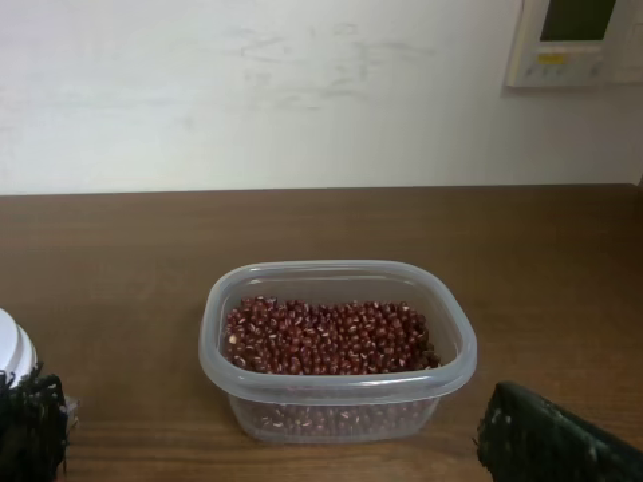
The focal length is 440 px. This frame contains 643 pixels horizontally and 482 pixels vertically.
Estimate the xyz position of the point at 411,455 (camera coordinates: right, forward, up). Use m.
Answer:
(0.055, 0.274, -0.133)

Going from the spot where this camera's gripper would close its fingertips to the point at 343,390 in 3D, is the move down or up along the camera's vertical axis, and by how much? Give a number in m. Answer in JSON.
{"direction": "down", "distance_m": 0.042}

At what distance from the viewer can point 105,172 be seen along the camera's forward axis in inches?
23.00

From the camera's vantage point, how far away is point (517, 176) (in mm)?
675

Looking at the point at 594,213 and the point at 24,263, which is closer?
the point at 24,263

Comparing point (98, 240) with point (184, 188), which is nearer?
point (98, 240)

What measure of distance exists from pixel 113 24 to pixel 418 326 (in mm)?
490

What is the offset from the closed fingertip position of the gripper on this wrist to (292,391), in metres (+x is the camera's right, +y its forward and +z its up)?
(-0.006, 0.129, -0.043)

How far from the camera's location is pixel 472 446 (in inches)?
11.17

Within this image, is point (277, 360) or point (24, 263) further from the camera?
point (24, 263)

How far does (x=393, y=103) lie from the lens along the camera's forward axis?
0.595 metres

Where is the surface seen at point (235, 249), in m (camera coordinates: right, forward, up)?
(-0.097, 0.480, -0.010)

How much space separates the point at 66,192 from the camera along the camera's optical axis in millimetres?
590

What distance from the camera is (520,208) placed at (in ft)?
1.991

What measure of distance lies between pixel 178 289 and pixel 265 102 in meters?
0.289

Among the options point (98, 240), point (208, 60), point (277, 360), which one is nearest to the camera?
point (277, 360)

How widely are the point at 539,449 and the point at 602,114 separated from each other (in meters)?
0.696

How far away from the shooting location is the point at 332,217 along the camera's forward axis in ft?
1.832

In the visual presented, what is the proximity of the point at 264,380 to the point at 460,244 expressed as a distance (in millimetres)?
352

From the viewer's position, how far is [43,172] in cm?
57.2

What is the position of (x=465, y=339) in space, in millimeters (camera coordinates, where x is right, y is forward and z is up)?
(82, 260, -57)

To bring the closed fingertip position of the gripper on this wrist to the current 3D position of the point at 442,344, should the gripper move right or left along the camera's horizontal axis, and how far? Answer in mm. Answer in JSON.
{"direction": "right", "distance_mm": 85}

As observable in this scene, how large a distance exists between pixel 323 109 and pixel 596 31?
35.1 centimetres

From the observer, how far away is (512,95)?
2.006 ft

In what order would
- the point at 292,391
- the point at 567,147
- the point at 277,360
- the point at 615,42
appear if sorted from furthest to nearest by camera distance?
the point at 567,147
the point at 615,42
the point at 277,360
the point at 292,391

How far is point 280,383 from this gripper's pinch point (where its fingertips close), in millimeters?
134

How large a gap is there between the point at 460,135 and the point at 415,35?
0.153 m
